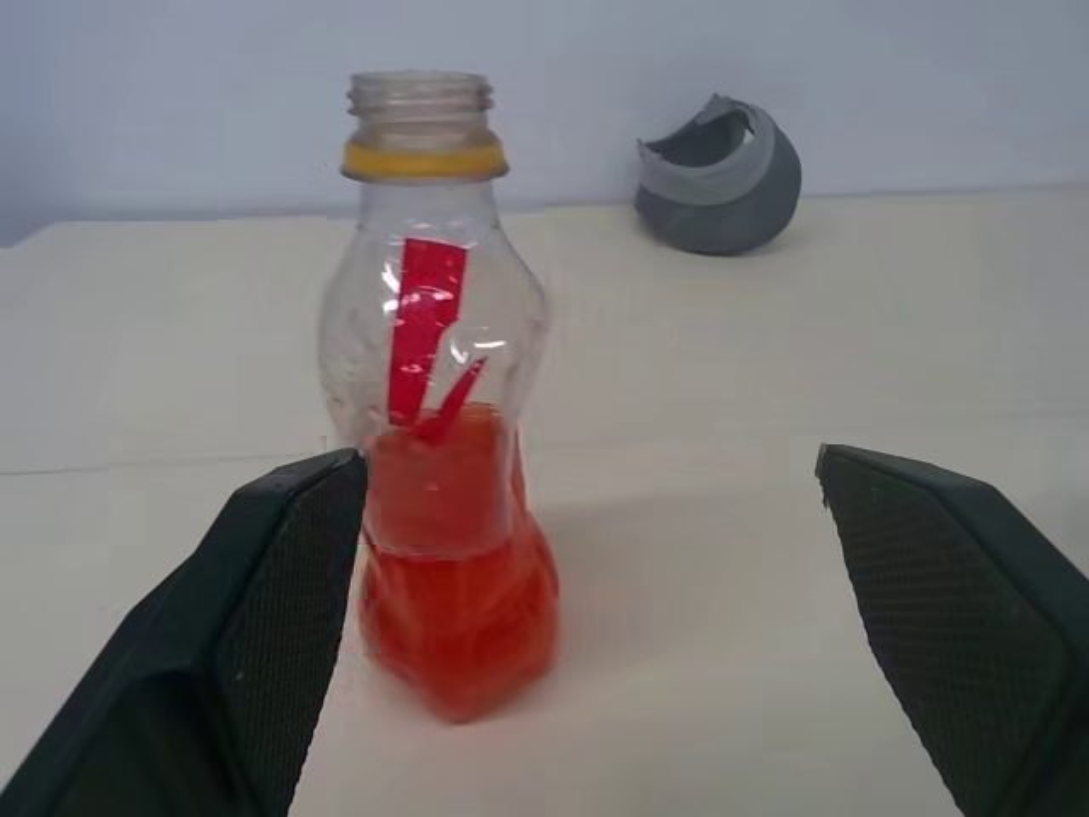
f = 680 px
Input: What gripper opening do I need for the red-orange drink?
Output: The physical width of the red-orange drink comes out to 4.9 centimetres.
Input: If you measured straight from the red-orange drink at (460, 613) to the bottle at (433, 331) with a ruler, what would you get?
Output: The Euclidean distance from the red-orange drink at (460, 613) to the bottle at (433, 331) measures 7.1 centimetres.
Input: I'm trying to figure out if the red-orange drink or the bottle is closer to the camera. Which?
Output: Weighing the red-orange drink against the bottle for camera distance, the nearer is the bottle.
